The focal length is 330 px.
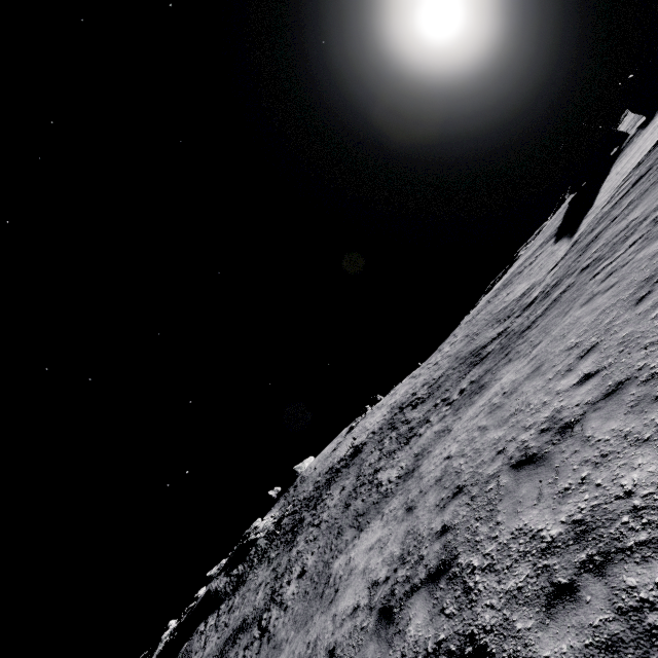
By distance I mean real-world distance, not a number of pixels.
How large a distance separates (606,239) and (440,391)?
1325 centimetres

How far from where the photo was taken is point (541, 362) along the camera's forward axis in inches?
351

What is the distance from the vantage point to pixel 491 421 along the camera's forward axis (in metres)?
9.10

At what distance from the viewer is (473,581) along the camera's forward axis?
4645mm

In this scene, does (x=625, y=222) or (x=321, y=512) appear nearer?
(x=625, y=222)

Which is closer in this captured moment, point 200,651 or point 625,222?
point 625,222

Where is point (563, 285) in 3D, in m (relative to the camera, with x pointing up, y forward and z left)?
(1.75, 13.16, -9.39)

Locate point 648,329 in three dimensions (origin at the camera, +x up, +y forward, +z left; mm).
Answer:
(-8, 5359, -5200)

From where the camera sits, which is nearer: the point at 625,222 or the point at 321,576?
the point at 625,222

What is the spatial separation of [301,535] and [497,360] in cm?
2252

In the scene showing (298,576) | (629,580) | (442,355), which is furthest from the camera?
(442,355)

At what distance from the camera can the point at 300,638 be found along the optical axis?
1134 cm

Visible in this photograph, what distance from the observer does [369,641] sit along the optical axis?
6.26 metres

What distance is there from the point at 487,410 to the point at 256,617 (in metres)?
20.7

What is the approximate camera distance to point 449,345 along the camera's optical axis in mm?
34719

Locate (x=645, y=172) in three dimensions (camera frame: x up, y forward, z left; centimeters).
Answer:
(686, 1440, -1384)

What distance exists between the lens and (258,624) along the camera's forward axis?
61.7 ft

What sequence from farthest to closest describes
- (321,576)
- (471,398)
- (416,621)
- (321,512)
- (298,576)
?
1. (321,512)
2. (298,576)
3. (321,576)
4. (471,398)
5. (416,621)

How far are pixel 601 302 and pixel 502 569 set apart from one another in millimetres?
6939

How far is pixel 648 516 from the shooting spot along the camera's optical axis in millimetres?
2971

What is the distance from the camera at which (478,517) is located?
584 cm

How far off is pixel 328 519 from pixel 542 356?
62.9 feet

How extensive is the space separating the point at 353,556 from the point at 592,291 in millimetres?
12419
